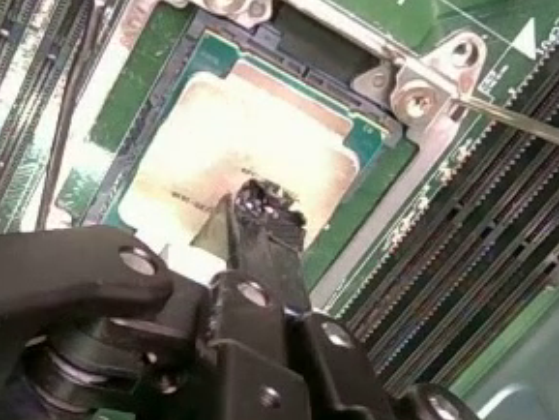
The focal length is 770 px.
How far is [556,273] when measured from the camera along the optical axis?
0.196 meters

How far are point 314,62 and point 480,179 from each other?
47 mm

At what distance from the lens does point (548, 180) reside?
0.605 feet

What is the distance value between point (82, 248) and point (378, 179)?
0.089 meters

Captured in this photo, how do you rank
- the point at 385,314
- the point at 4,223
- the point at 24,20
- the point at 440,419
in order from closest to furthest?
the point at 440,419 → the point at 24,20 → the point at 4,223 → the point at 385,314

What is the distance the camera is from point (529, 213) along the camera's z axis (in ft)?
0.612

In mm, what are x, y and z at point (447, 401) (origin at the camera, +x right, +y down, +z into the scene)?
(27, 31, 125)

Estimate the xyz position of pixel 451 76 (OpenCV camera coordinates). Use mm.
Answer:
(36, -28, 169)

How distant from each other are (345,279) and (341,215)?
17 mm

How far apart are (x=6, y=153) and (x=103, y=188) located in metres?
0.022

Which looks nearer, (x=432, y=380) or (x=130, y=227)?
(x=130, y=227)

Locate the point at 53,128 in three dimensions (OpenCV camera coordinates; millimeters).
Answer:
(-49, -18, 163)

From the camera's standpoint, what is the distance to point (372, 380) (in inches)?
4.84

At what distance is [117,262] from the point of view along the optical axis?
0.354 ft

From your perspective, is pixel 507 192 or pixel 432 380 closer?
pixel 507 192

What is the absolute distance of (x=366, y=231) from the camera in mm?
185

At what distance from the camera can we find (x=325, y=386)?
112mm

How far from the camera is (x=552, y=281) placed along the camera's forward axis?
0.647 ft

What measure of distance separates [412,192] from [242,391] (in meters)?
0.101

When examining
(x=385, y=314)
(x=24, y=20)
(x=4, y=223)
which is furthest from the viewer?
(x=385, y=314)

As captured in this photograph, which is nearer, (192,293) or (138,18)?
(192,293)

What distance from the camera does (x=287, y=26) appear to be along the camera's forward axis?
0.522ft
